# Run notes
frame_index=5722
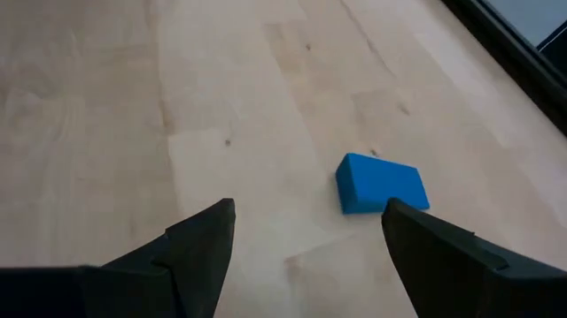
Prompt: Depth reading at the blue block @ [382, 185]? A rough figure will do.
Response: The range from the camera to the blue block @ [382, 185] is 17 centimetres.

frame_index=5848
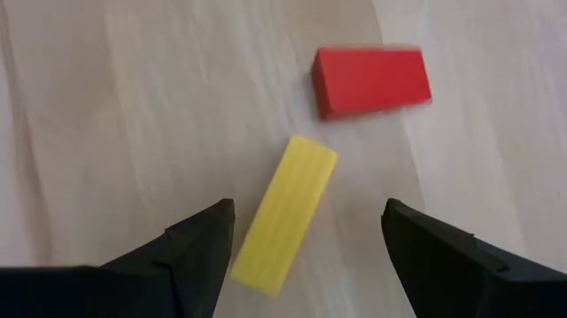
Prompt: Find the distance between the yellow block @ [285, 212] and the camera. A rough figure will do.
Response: The depth at the yellow block @ [285, 212] is 13 centimetres.

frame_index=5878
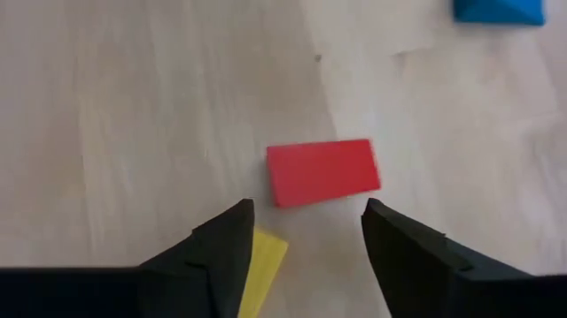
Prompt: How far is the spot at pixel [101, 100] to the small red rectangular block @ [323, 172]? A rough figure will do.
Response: Measured in 3D, the distance from the spot at pixel [101, 100] to the small red rectangular block @ [323, 172] is 13 centimetres.

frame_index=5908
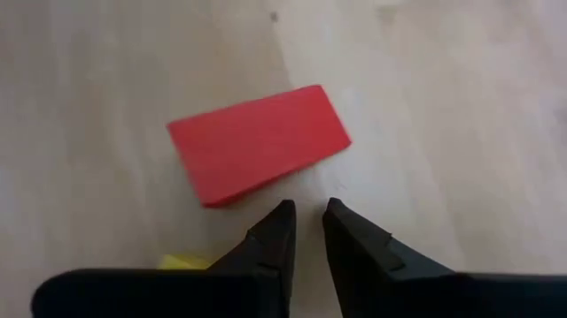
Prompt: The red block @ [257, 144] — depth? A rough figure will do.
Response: From where the picture was taken, the red block @ [257, 144] is about 10 centimetres away.

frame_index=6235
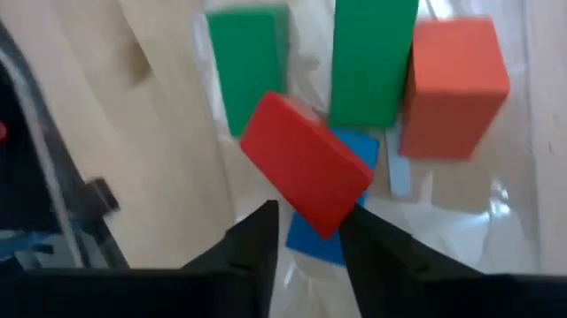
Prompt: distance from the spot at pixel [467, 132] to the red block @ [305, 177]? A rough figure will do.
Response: Straight-line distance, the spot at pixel [467, 132] to the red block @ [305, 177]: 6 centimetres.

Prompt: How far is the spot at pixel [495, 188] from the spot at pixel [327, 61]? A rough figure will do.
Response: In the real scene, the spot at pixel [495, 188] and the spot at pixel [327, 61] are separated by 10 centimetres, point to point.

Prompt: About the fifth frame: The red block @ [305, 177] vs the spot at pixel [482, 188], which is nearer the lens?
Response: Of the spot at pixel [482, 188] and the red block @ [305, 177], the one nearer the lens is the red block @ [305, 177].

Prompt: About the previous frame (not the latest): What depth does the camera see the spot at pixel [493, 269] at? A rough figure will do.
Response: The distance between the lens and the spot at pixel [493, 269] is 11 centimetres.

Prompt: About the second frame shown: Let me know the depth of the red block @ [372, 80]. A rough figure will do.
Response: The red block @ [372, 80] sits 13 centimetres from the camera.

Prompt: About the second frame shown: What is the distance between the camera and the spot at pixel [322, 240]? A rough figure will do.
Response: The image puts the spot at pixel [322, 240] at a depth of 15 centimetres.

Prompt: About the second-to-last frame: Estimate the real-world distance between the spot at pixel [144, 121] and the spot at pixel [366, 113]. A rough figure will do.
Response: The actual distance between the spot at pixel [144, 121] and the spot at pixel [366, 113] is close to 9 centimetres.

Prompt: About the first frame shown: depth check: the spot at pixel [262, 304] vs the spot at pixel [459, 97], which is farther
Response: Of the spot at pixel [262, 304] and the spot at pixel [459, 97], the one with the larger depth is the spot at pixel [459, 97].

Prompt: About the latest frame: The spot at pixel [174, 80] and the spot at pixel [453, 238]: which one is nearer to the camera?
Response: Comparing how far the spot at pixel [174, 80] and the spot at pixel [453, 238] are from the camera, the nearer is the spot at pixel [453, 238].

